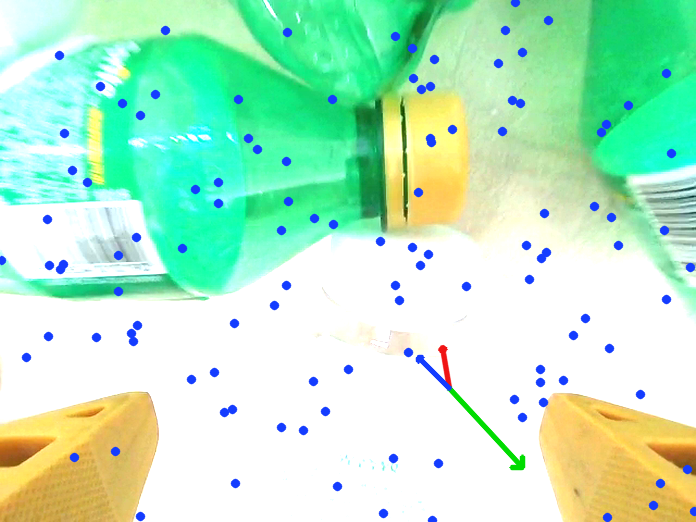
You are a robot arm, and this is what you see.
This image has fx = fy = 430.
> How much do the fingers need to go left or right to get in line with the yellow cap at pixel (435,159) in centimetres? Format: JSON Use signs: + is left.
{"left_cm": -1.8}
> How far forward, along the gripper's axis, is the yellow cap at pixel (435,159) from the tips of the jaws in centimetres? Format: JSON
{"estimate_cm": 1.9}
